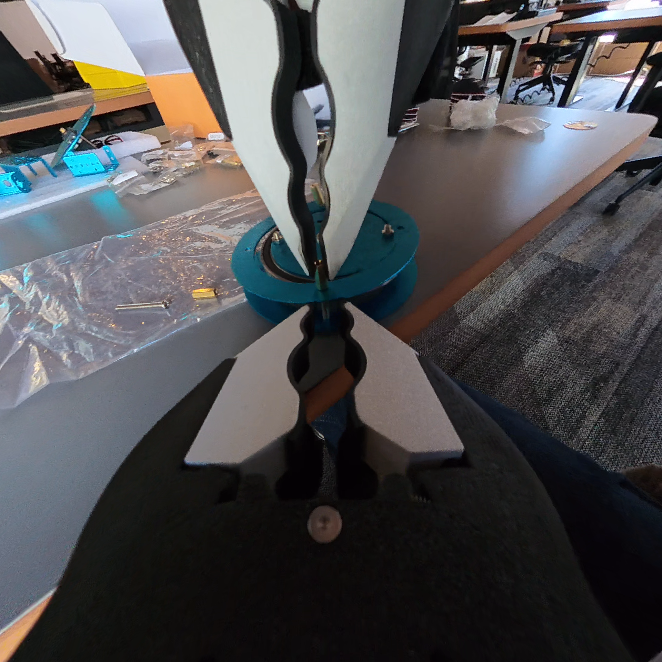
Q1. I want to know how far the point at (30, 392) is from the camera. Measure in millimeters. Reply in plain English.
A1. From the lens, the point at (30, 392) is about 152 mm away.

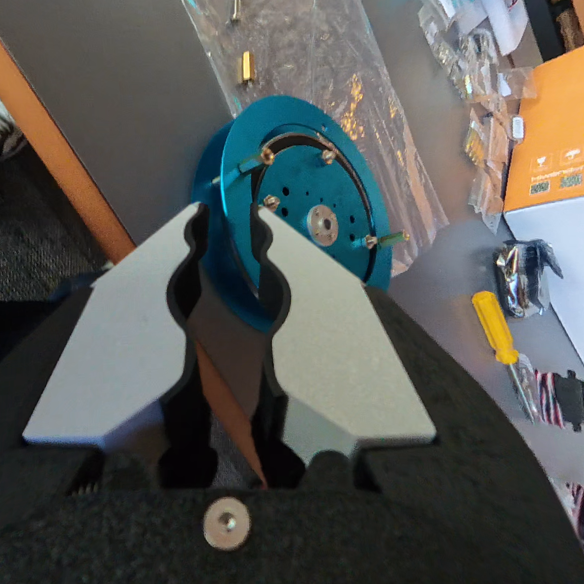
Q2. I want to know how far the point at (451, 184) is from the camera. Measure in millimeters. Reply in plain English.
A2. From the lens, the point at (451, 184) is about 366 mm away.

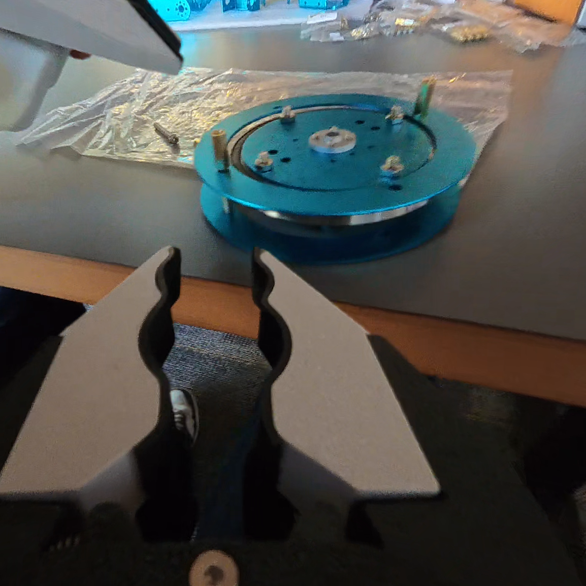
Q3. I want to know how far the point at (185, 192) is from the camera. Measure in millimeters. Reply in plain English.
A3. From the lens, the point at (185, 192) is about 211 mm away.

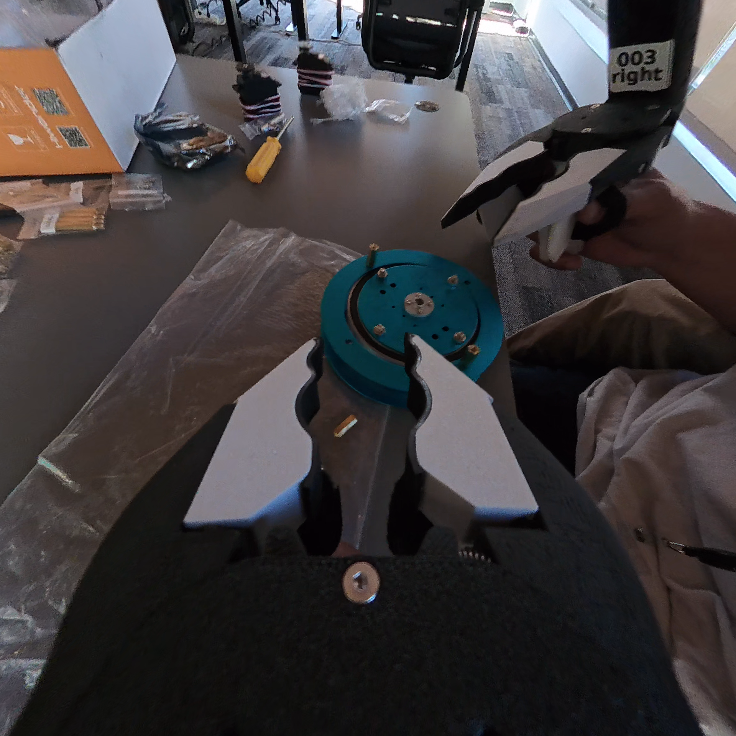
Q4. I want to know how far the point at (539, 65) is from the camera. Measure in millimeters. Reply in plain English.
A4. From the lens, the point at (539, 65) is about 3063 mm away.

